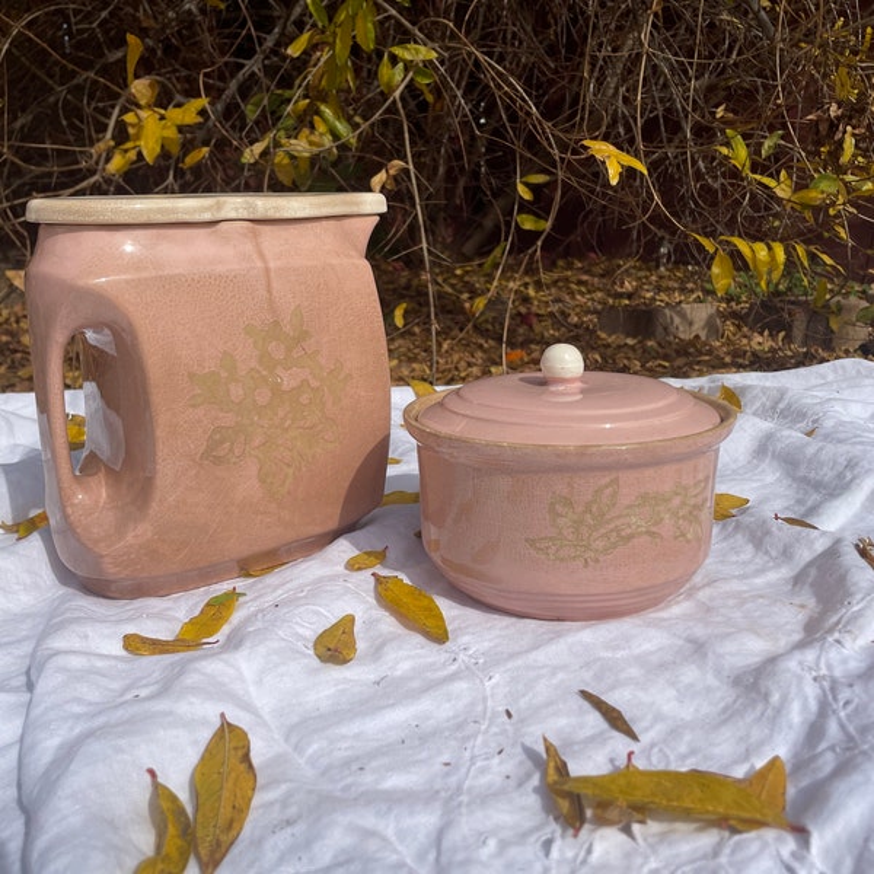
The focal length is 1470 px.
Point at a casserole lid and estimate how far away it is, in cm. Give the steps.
Pixel: (567, 405)
Edges: (424, 408), (715, 408)
Size in pixels = 715 − 424 = 291 px
True size ≈ 15.8 cm
Distance = focal length × true size ÷ size in pixels = 1470 × 15.8 ÷ 291 = 79.8 cm
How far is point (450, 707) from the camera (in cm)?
73.8
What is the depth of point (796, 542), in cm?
89.2
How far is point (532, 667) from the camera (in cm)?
76.8
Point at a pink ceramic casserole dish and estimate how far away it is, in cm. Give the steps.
Pixel: (567, 487)
Edges: (421, 487), (713, 490)
Size in pixels = √((713 − 421)² + (490 − 487)²) = 292 px
True size ≈ 15.7 cm
Distance = focal length × true size ÷ size in pixels = 1470 × 15.7 ÷ 292 = 79.0 cm
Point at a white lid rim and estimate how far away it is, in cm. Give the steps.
Pixel: (200, 209)
Edges: (25, 214), (386, 206)
Size in pixels = √((386 − 25)² + (214 − 206)²) = 361 px
True size ≈ 19.7 cm
Distance = focal length × true size ÷ size in pixels = 1470 × 19.7 ÷ 361 = 80.2 cm
